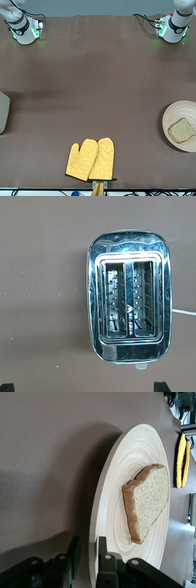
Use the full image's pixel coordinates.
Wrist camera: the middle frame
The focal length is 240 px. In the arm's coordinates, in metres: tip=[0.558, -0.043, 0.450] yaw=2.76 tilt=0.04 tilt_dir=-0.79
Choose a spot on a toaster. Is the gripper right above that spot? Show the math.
Toaster: pixel (129, 297)
Where the gripper would land: (98, 318)
Offset right in the picture ≈ 0.058 m
Offset up in the picture ≈ 0.038 m
Picture right, in the arm's axes = (cos(yaw), sin(yaw)) = (cos(2.76), sin(2.76)) = (-0.928, 0.372)
Picture up, in the arm's axes = (-sin(yaw), cos(yaw)) = (-0.372, -0.928)
Move = offset right · picture right + offset up · picture up = 0.058 · (-0.928, 0.372) + 0.038 · (-0.372, -0.928) = (-0.068, -0.014) m
New position = tip + move = (0.558, -0.043) + (-0.068, -0.014) = (0.490, -0.057) m
Length of the move = √((-0.068)² + (-0.014)²) = 0.069 m
Lined up (within 0.02 m)? 0.069 ≥ 0.02, so no
